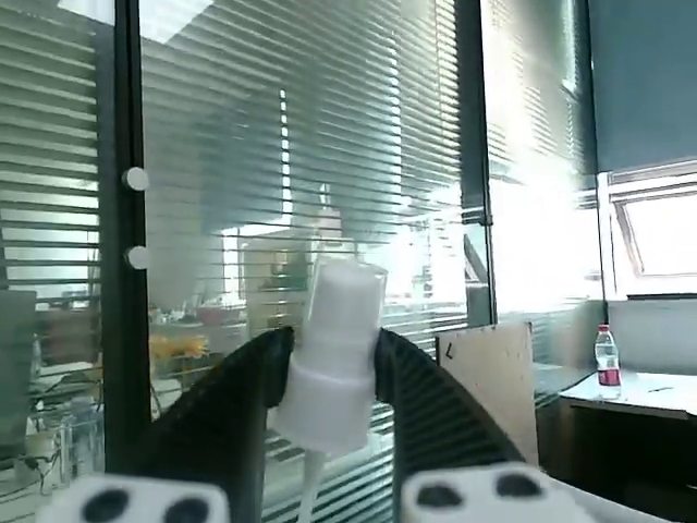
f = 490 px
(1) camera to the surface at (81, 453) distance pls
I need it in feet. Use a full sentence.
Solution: Along the camera's viewing axis, the surface at (81, 453) is 2.1 ft out.
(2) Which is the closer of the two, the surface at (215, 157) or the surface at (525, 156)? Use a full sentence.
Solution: In the comparison between the surface at (215, 157) and the surface at (525, 156), the closer to the camera is the surface at (215, 157).
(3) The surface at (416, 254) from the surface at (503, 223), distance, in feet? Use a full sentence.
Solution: The estimated distance from the surface at (503, 223) to the surface at (416, 254) is 1.4 ft.
